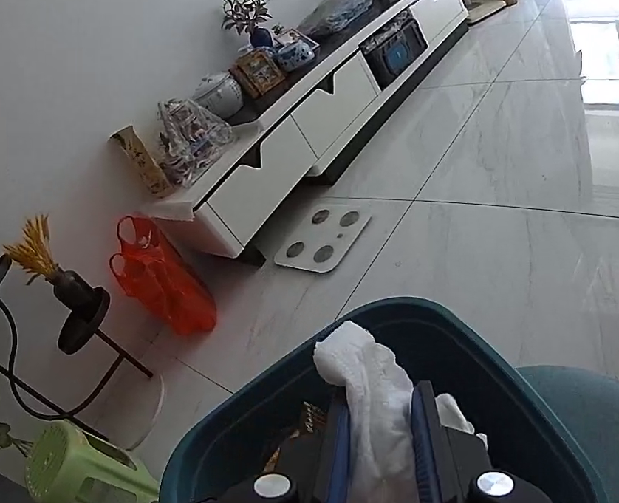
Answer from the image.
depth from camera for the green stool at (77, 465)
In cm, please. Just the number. 85
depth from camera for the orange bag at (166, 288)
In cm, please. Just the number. 129
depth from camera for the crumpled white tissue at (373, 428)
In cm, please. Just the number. 10
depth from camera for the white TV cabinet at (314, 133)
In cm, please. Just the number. 155
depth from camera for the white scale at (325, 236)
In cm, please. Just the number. 142
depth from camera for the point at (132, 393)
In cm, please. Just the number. 137
